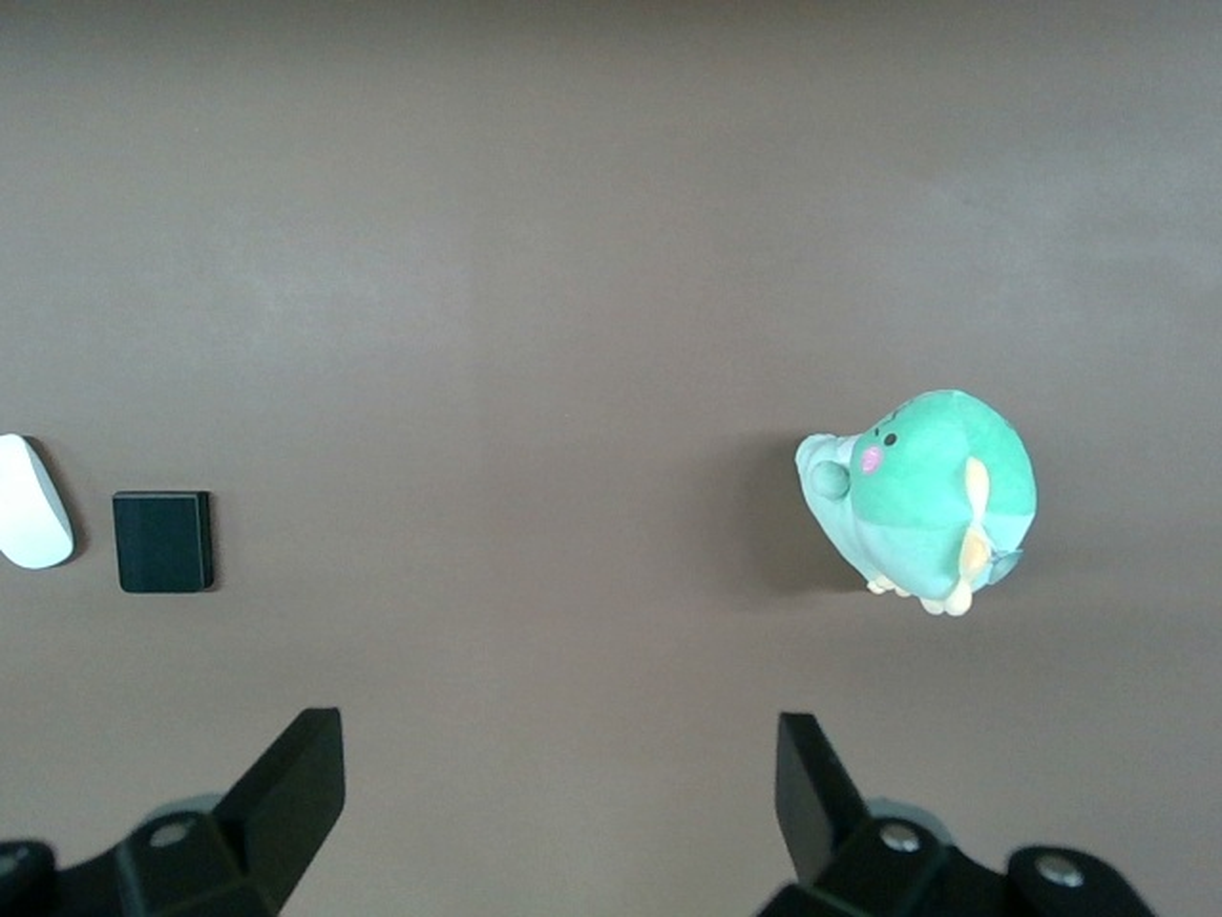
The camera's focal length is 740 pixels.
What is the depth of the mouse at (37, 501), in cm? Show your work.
True size ≈ 9.7 cm
Edge pixels: (37, 453), (37, 568)
Apparent size = 568 - 453 = 115 px
Distance from the camera = focal length · true size / apparent size = 740 · 9.7 / 115 = 62.4 cm
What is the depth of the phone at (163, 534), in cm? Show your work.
True size ≈ 8.5 cm
Edge pixels: (163, 491), (163, 593)
Apparent size = 593 - 491 = 102 px
Distance from the camera = focal length · true size / apparent size = 740 · 8.5 / 102 = 61.7 cm
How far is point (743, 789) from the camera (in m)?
0.62
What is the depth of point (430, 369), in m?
0.60
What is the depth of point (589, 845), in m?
0.63
